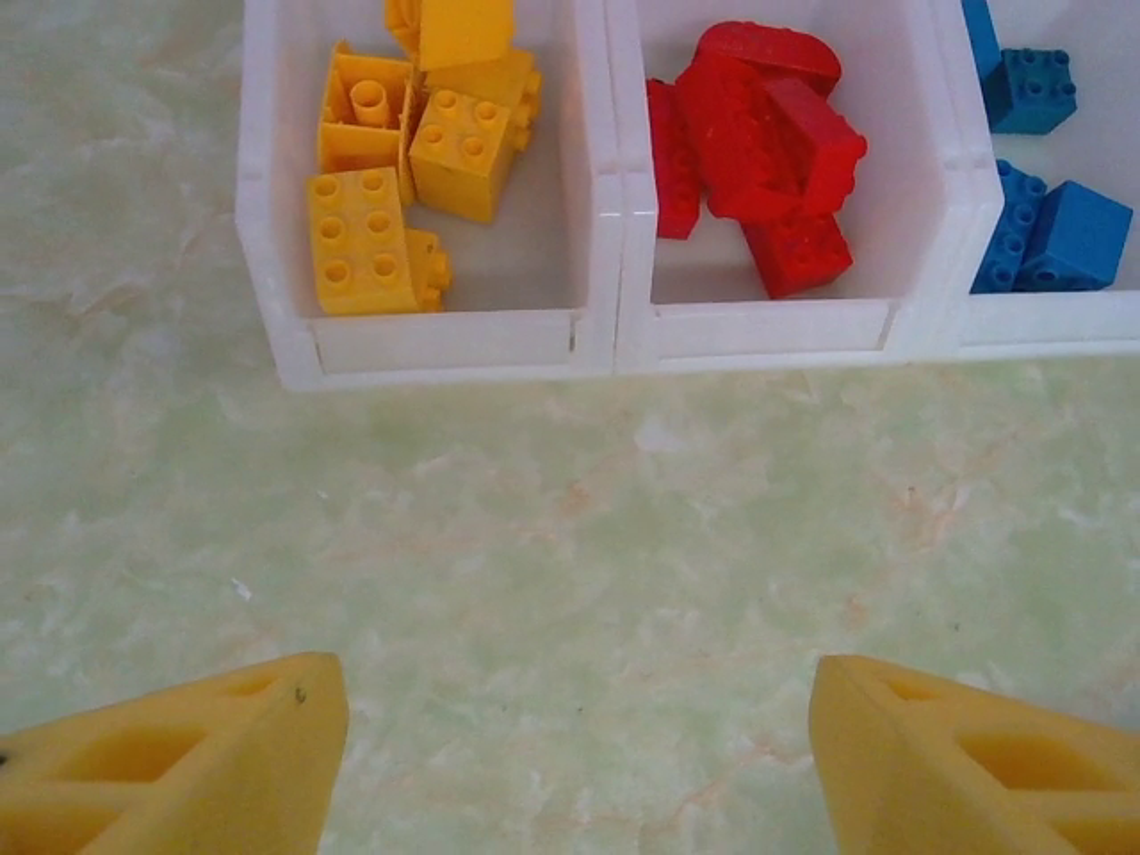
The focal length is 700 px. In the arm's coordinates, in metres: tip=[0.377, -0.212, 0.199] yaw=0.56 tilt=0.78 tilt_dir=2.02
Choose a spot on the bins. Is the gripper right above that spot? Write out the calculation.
Bins: pixel (615, 268)
Going straight down, the gripper lands at: (526, 625)
Error right in the picture ~ 0.024 m
Error up in the picture ~ 0.117 m
Picture right, in the arm's axes = (cos(yaw), sin(yaw)) = (cos(0.56), sin(0.56)) = (0.847, 0.531)
Picture up, in the arm's axes = (-sin(yaw), cos(yaw)) = (-0.531, 0.847)
Move = error right * picture right + error up * picture up = 0.024 * (0.847, 0.531) + 0.117 * (-0.531, 0.847) = (-0.042, 0.112) m
Target = tip + move = (0.377, -0.212) + (-0.042, 0.112) = (0.335, -0.100) m
Length of the move = sqrt((-0.042)**2 + 0.112**2) = 0.120 m
Lined up (within 0.02 m)? 0.120 >= 0.02, so no
